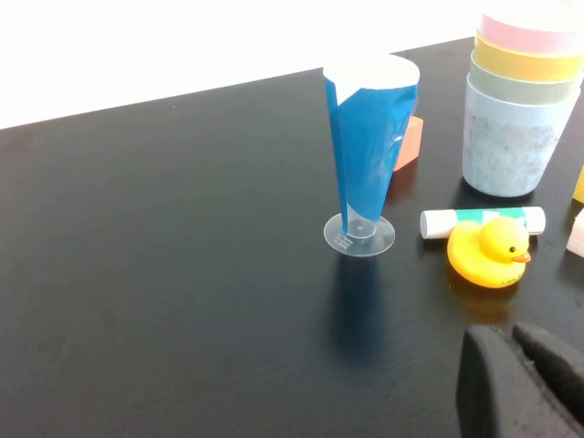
### Straight-line distance, the spot at (449, 77) to the light blue cup seen at (510, 147)? Answer in a sentence.
In the real scene, the spot at (449, 77) and the light blue cup seen at (510, 147) are separated by 27.8 cm, point to point.

### Depth to the spot at (11, 287), please. Answer in a sentence.
From the look of it, the spot at (11, 287) is 36.3 cm from the camera.

### How far back from the lens is the spot at (467, 274)? Answer in a sentence.
The estimated depth of the spot at (467, 274) from the camera is 36.3 cm.

### How far from the spot at (160, 288) is the spot at (371, 342)? Answer in a sentence.
The actual distance between the spot at (371, 342) and the spot at (160, 288) is close to 14.0 cm.

### What distance is the light blue cup seen at (510, 147) from the camera at? Answer in a sentence.
From the lens, the light blue cup seen at (510, 147) is about 41.3 cm away.

### is the spot at (356, 246) behind the spot at (391, 64) depth-wise
Answer yes or no.
yes

